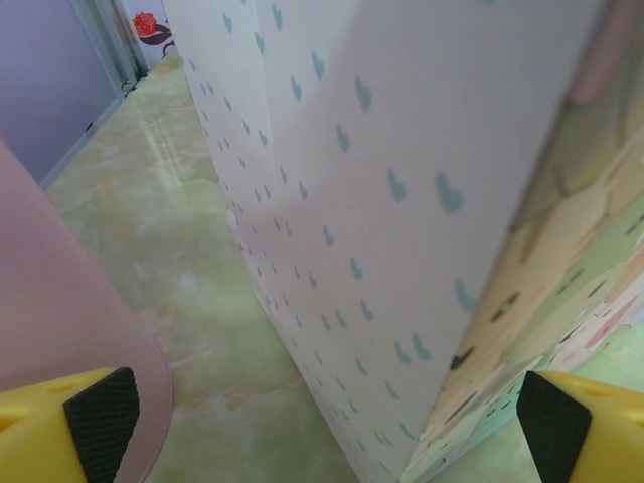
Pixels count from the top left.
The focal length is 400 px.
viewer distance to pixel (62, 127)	14.7 in
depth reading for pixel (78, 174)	11.4 in
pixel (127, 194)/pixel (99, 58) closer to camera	pixel (127, 194)
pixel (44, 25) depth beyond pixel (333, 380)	9.3 in
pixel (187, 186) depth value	10.6 in
